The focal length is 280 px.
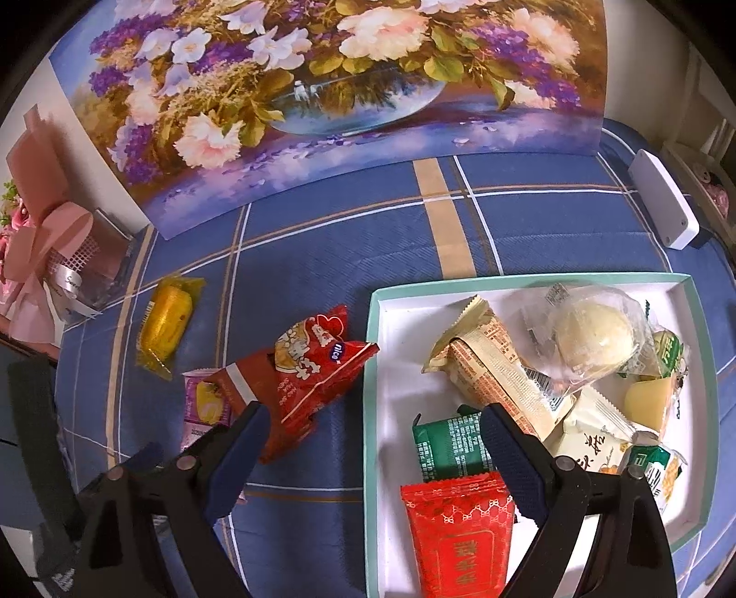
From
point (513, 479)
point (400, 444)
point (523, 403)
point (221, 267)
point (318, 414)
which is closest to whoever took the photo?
point (513, 479)

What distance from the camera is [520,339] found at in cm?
16.4

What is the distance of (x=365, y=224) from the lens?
0.241m

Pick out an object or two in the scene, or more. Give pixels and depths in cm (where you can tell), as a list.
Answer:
- red bag (303, 372): 15.9 cm
- pink ribboned gift box (54, 248)
- flower painting (330, 87): 18.7 cm
- pink packet (207, 405): 17.3 cm
- yellow cake (168, 322): 22.2 cm

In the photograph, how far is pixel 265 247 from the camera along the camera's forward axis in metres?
0.259

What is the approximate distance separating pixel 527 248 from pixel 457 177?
10.0 centimetres

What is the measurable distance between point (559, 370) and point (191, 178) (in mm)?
390

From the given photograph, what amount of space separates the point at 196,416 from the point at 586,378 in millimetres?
260

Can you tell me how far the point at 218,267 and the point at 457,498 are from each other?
0.295 meters

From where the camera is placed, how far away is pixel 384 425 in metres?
0.176

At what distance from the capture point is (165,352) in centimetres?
22.7

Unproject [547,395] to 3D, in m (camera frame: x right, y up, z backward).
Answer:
(0.093, -0.038, -0.126)

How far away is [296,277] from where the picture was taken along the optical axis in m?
0.237

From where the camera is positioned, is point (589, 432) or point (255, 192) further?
point (255, 192)

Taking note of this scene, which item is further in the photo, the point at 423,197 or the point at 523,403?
the point at 423,197

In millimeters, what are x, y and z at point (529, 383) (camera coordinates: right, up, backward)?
(81, -31, -127)

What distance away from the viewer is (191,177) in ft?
0.810

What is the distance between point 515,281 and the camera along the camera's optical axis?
167 mm
